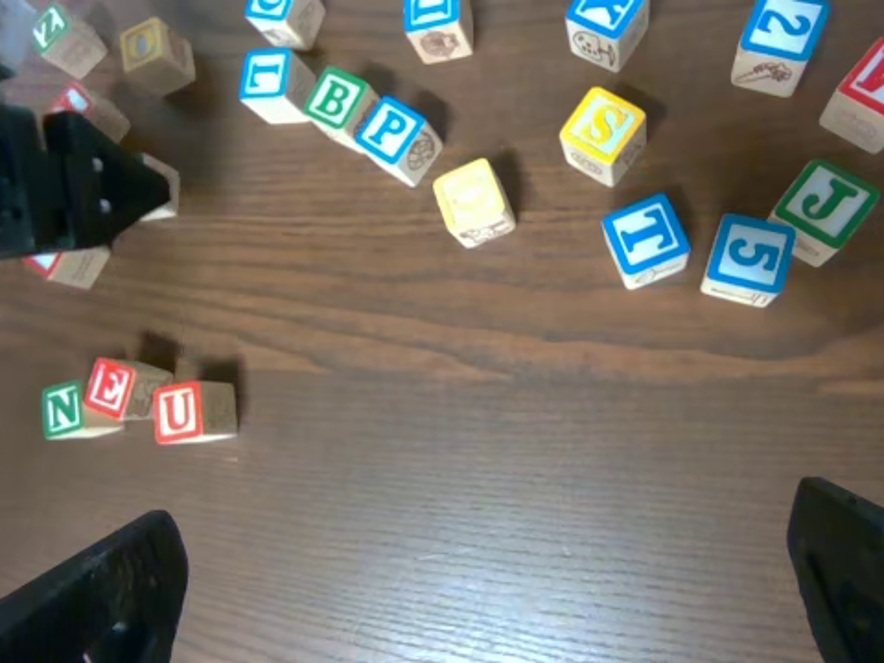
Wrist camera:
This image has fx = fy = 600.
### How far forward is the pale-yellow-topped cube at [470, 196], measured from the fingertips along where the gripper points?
About 21.9 centimeters

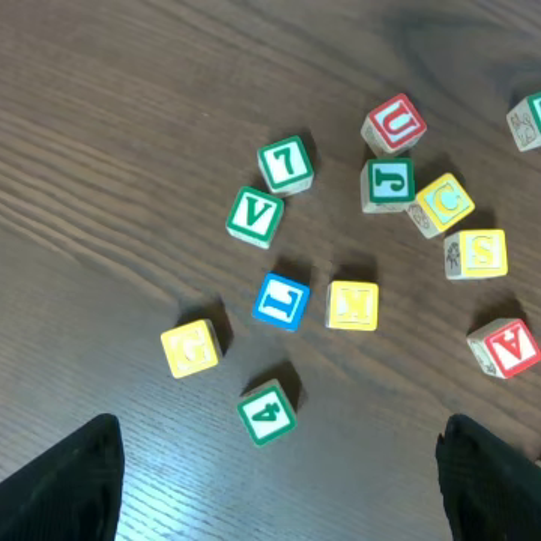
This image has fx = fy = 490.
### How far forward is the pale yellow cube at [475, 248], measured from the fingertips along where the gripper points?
About 22.0 centimeters

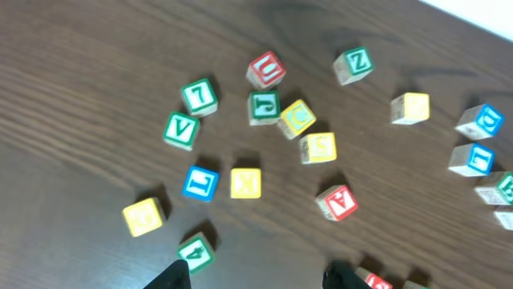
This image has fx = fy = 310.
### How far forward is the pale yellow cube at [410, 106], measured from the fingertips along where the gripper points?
About 27.5 centimeters

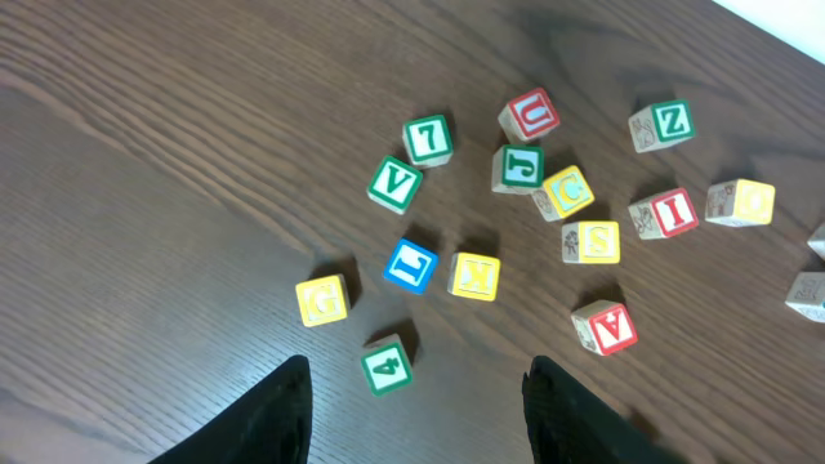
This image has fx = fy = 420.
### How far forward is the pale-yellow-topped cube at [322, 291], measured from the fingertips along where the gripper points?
About 16.8 centimeters

